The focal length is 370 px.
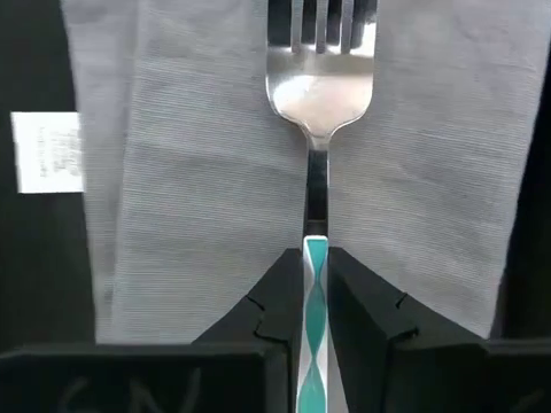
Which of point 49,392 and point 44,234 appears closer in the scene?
point 49,392

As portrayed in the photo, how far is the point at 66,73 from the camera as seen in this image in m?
0.117

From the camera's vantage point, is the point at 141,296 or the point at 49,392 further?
the point at 141,296

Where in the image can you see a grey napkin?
[248, 172]

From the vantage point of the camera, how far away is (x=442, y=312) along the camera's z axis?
11.6 cm

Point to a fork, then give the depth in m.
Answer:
(315, 69), 0.096 m

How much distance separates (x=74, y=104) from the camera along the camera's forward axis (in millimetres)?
118

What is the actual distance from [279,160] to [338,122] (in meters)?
0.024

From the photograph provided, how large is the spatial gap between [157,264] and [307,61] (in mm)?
76

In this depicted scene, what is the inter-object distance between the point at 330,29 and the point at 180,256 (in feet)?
0.261

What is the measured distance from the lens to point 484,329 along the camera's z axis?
0.375 ft

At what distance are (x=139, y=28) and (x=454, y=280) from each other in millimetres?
123

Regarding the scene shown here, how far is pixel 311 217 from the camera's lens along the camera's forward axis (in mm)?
102

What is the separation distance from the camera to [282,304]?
71 mm

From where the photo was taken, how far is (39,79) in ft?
0.385

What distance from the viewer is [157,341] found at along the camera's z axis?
4.81 inches

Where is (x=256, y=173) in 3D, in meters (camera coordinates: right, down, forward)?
(-0.006, -0.010, 0.115)

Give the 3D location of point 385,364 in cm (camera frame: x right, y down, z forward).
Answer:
(1.8, 2.6, 6.0)

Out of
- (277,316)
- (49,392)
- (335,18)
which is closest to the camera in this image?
(49,392)
